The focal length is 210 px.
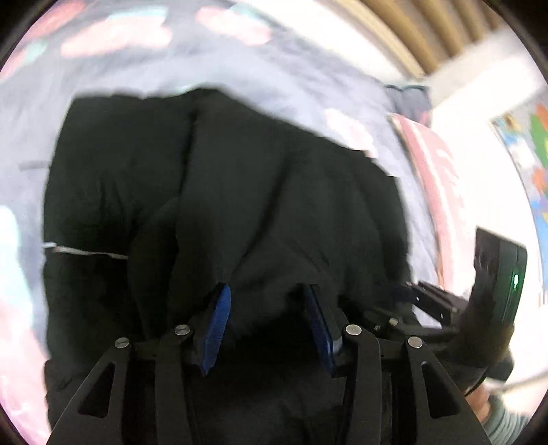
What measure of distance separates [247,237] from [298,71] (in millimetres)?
483

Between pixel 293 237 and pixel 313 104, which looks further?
pixel 313 104

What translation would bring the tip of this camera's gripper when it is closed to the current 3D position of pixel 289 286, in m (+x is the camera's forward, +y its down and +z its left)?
(0.008, 0.002, -0.013)

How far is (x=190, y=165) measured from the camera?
13.7cm

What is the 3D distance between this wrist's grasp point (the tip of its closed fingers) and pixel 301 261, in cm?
3.2

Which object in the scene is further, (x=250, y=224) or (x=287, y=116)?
(x=287, y=116)

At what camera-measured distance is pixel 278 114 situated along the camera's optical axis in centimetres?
29.6

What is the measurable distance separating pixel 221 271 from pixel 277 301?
4.2 cm

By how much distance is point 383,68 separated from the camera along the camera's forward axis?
601 mm

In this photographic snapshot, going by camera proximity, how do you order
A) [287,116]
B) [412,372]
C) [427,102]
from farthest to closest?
[427,102] > [287,116] > [412,372]

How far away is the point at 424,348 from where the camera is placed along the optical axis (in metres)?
0.055

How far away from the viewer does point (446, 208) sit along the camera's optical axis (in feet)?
1.573

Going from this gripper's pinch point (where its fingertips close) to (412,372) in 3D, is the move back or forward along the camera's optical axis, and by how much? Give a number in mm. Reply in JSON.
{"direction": "back", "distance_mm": 84}

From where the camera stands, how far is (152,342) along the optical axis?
0.218 feet

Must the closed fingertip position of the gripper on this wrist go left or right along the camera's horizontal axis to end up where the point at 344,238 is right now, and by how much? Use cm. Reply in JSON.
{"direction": "right", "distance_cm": 6.5}

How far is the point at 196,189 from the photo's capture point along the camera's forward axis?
0.134m

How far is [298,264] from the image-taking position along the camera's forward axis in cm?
14.5

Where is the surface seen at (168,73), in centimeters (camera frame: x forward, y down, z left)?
(21.0, -22.6, 14.5)

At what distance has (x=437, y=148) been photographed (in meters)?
0.553

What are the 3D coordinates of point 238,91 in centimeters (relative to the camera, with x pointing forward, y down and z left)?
(26.8, -21.5, 4.9)

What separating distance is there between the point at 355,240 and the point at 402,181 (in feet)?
1.469

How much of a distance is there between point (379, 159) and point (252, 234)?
45.0 cm

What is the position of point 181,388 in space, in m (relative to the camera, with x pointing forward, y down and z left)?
(0.044, 0.045, 0.026)

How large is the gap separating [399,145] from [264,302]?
2.398ft

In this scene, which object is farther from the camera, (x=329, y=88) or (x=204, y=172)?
(x=329, y=88)

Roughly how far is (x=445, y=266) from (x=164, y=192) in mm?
668

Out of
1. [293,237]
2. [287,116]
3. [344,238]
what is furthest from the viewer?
[287,116]
